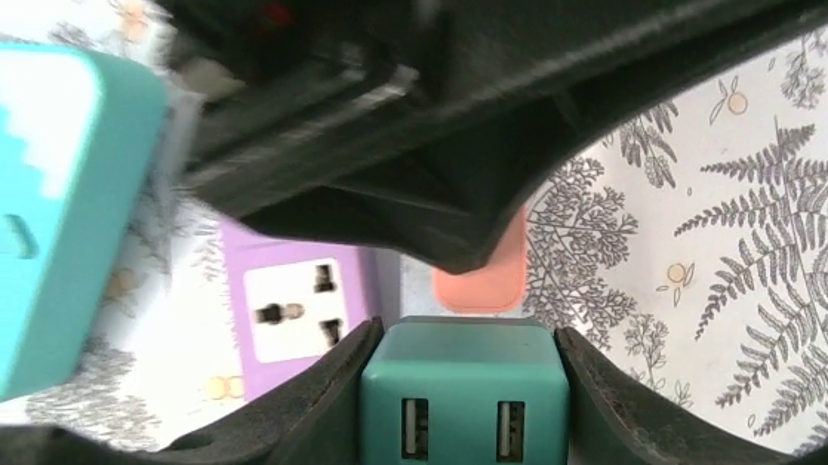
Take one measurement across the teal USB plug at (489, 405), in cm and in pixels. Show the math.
Physical size ≈ 3.8 cm
Endpoints: (360, 405), (568, 405)
Apparent size = 568 - 360 = 208 px
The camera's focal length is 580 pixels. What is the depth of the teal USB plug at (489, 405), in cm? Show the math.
Depth = focal length · physical size / apparent size = 580 · 3.8 / 208 = 10.6 cm
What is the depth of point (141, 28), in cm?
23.8
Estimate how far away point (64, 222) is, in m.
0.20
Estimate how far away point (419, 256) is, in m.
0.15
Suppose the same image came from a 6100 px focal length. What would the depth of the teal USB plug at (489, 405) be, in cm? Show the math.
Depth = focal length · physical size / apparent size = 6100 · 3.8 / 208 = 111.4 cm
